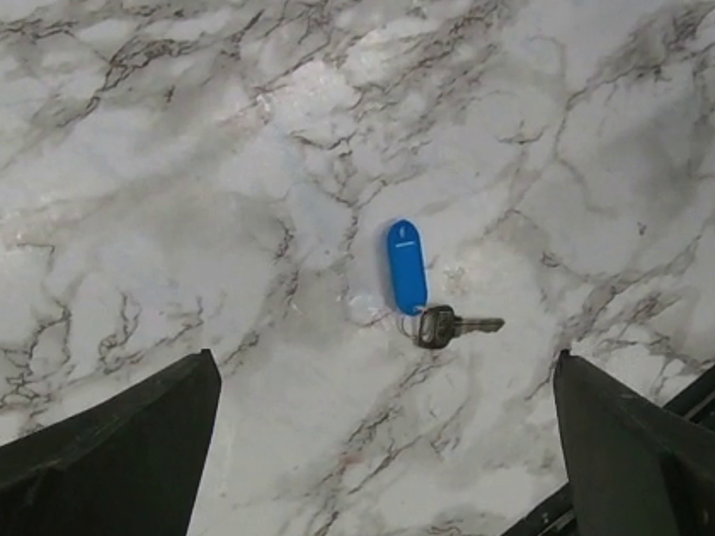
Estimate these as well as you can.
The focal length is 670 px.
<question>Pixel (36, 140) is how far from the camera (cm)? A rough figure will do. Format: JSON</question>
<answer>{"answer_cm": 29}</answer>
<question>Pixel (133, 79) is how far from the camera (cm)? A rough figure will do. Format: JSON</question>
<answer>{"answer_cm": 30}</answer>
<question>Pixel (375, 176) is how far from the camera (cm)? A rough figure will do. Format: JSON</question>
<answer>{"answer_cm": 34}</answer>
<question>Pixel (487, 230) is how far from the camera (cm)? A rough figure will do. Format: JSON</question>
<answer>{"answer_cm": 36}</answer>
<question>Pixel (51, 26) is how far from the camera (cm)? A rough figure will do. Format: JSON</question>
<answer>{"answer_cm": 29}</answer>
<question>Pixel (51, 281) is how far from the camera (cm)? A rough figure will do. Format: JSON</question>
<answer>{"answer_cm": 30}</answer>
